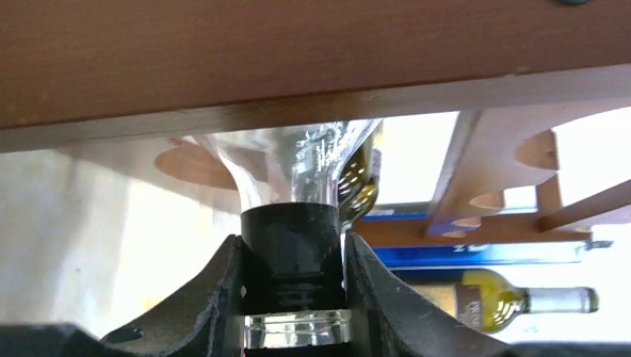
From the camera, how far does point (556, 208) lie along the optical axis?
0.406 metres

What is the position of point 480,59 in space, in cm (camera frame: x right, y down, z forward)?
(2.7, -2.0, 7.8)

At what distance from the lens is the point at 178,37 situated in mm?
88

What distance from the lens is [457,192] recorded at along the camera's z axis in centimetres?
20.4

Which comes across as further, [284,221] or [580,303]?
[580,303]

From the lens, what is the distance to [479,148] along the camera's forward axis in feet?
0.468

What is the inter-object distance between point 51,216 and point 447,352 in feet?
0.386

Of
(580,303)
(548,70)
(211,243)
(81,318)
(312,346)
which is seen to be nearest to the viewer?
(548,70)

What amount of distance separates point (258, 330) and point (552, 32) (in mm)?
91

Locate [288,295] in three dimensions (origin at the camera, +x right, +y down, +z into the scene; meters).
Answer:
(-0.007, 0.030, 0.116)

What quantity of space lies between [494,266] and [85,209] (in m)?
0.457

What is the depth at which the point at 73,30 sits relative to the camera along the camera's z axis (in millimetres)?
92

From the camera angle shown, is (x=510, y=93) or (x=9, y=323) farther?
(x=9, y=323)

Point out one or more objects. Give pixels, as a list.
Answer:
- clear glass wine bottle (297, 174)

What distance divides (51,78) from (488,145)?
11.6 centimetres

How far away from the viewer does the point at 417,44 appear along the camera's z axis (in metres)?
0.080

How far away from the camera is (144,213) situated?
7.08 inches

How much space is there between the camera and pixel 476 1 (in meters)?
0.079
